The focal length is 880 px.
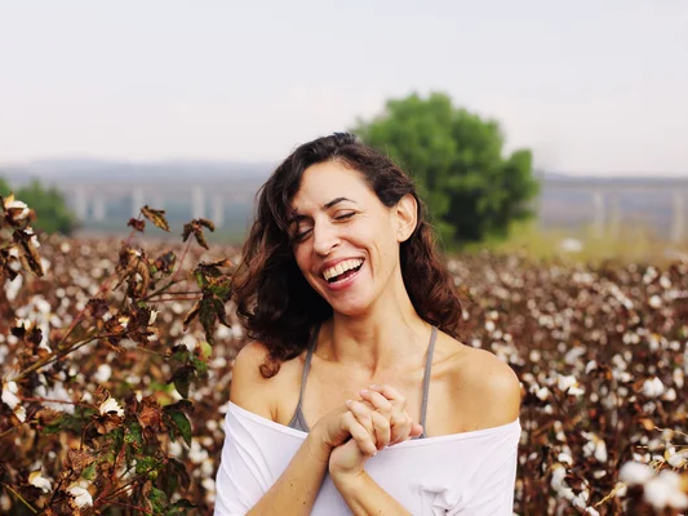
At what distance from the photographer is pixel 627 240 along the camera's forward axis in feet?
74.1

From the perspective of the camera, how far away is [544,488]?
2.94 m

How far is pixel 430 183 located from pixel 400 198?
28613mm

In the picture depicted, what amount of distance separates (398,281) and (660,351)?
205cm

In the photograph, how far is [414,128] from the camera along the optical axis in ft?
98.8

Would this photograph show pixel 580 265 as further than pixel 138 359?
Yes

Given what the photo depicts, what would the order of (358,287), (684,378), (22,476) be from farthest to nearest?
(684,378) → (22,476) → (358,287)

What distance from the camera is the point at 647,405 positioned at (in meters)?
3.44

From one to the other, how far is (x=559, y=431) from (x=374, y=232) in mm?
1319

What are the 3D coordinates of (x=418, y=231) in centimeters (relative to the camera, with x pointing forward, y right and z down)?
(238, 20, -7)

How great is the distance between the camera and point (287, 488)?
1932 millimetres

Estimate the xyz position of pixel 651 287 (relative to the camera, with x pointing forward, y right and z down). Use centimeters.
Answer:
(703, 243, 23)

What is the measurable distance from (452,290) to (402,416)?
0.62 metres

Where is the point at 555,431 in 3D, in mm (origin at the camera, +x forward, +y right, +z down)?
(2992, 713, 585)

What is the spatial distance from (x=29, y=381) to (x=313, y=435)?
1.03 m

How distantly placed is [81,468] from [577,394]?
1.48 metres

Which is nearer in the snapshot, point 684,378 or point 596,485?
point 596,485

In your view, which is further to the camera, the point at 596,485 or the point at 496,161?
the point at 496,161

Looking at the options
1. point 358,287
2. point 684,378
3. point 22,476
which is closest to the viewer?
point 358,287

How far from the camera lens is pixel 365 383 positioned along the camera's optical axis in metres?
2.12

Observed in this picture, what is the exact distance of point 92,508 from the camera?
79.6 inches

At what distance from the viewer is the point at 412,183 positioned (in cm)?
226

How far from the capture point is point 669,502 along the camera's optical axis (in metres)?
0.76
